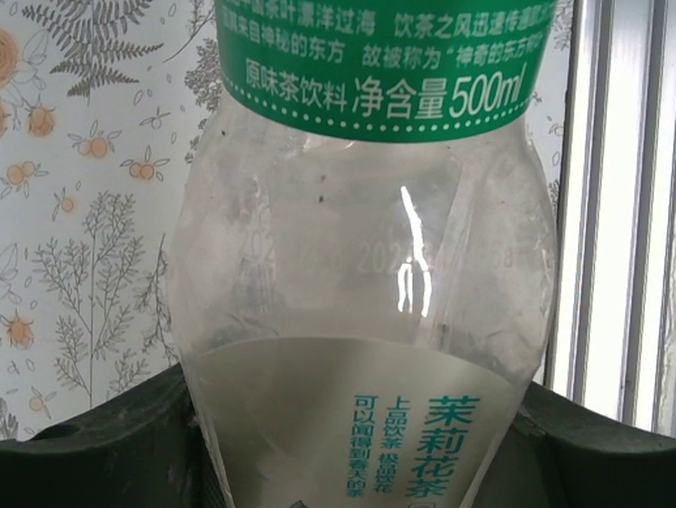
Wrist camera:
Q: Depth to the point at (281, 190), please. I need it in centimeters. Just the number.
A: 6.4
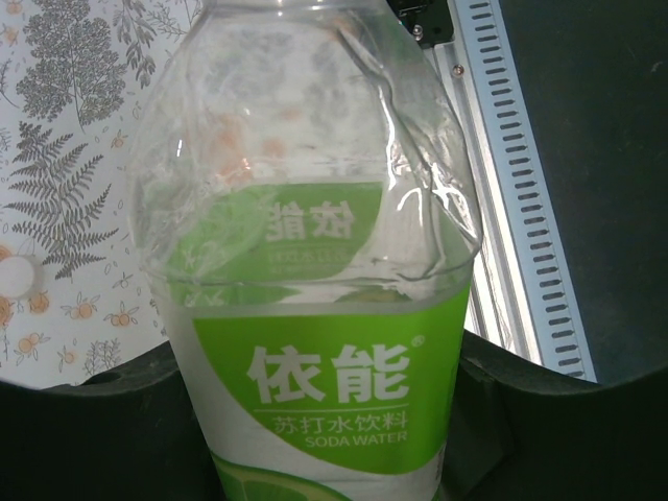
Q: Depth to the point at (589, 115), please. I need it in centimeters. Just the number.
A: 36.7
